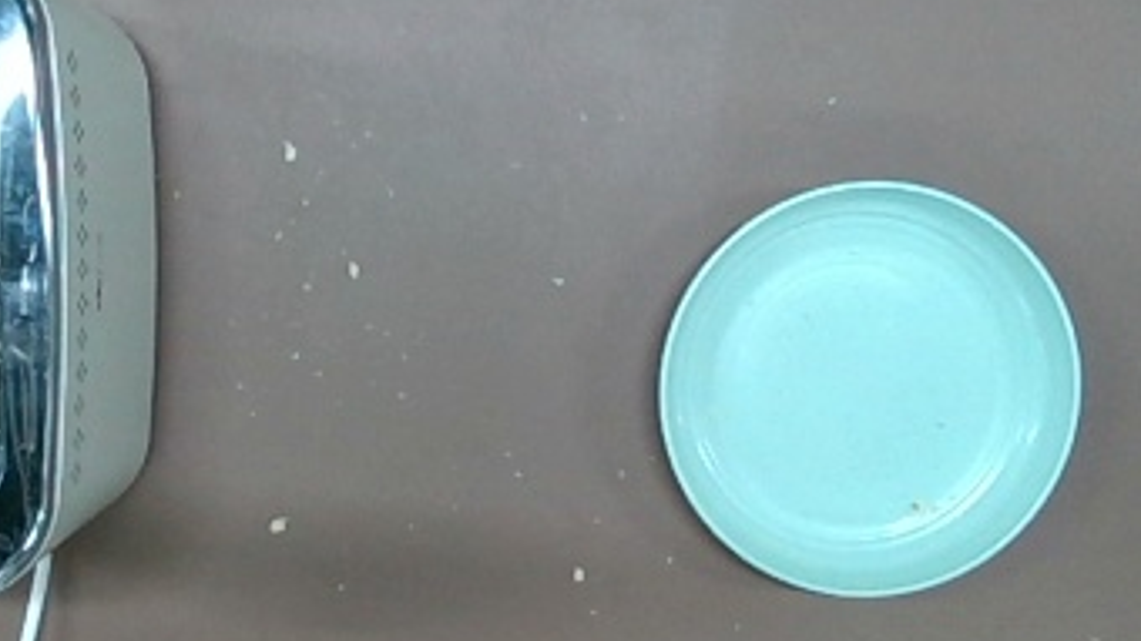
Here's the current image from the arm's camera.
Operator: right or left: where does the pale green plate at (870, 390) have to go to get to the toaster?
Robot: left
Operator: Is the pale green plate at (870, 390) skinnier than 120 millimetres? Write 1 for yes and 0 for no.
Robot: 0
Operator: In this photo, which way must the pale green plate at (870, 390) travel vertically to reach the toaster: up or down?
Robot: up
